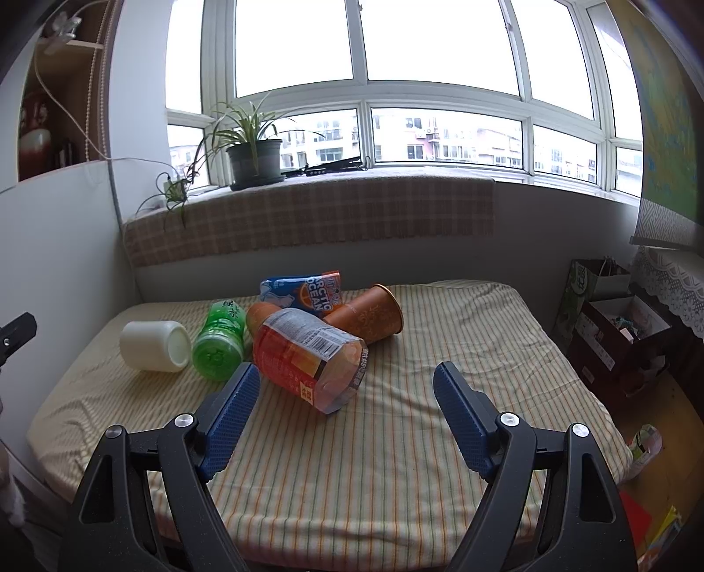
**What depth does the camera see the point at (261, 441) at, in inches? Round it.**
about 9 inches

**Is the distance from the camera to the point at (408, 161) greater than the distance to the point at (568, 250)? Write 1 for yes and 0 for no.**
1

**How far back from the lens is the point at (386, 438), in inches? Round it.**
about 9 inches

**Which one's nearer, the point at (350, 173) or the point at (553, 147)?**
the point at (350, 173)

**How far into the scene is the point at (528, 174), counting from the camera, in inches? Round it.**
about 44 inches

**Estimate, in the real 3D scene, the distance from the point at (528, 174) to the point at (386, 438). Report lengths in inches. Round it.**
about 59 inches

